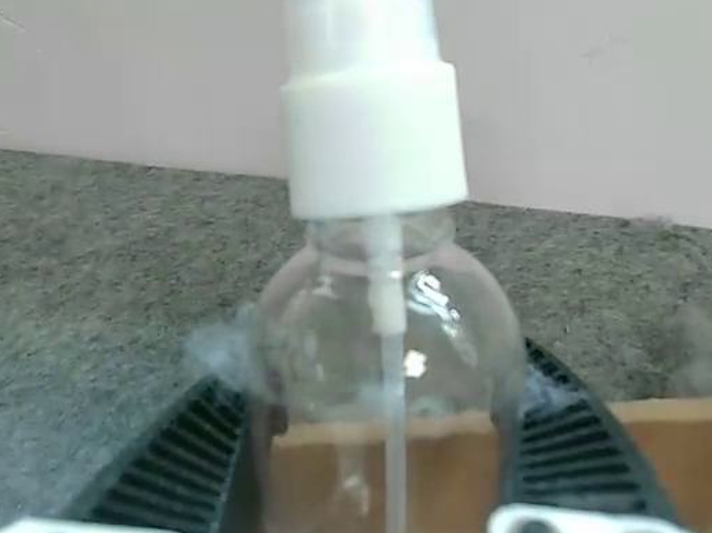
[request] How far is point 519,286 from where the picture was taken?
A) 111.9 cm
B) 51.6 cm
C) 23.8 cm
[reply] C)
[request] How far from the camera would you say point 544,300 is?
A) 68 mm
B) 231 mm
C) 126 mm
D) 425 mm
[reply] B)
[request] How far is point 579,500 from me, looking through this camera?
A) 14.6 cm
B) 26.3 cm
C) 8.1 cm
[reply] C)
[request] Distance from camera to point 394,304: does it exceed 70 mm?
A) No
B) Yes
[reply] B)
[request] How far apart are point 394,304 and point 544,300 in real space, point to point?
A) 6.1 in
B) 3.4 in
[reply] A)
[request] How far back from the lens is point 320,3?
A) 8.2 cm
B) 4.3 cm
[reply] A)
